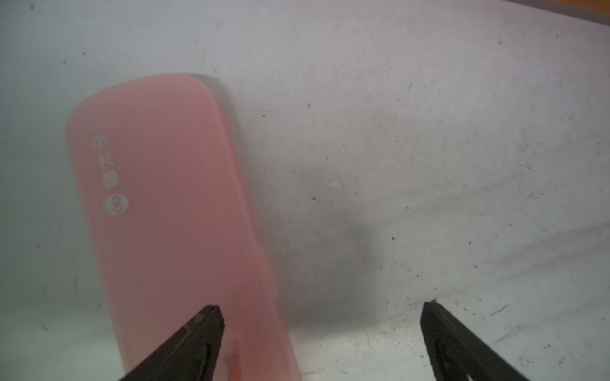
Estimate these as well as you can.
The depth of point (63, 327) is 11.1 cm.
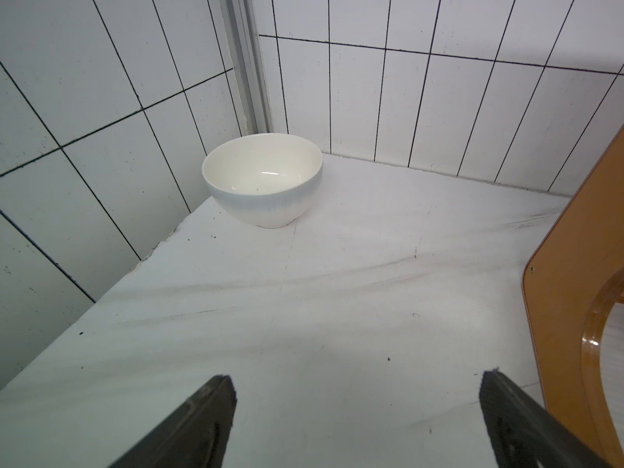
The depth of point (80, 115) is 25.7 cm.
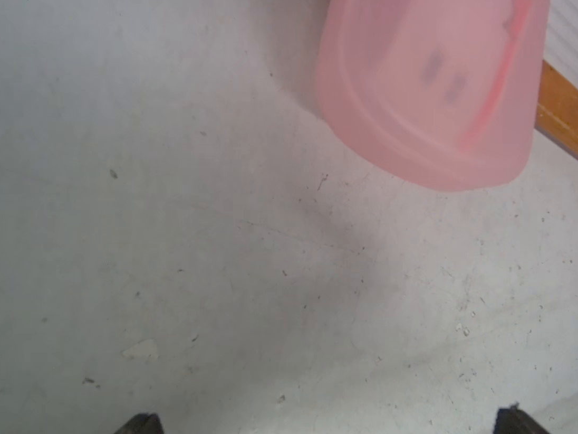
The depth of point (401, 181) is 13.8 cm.
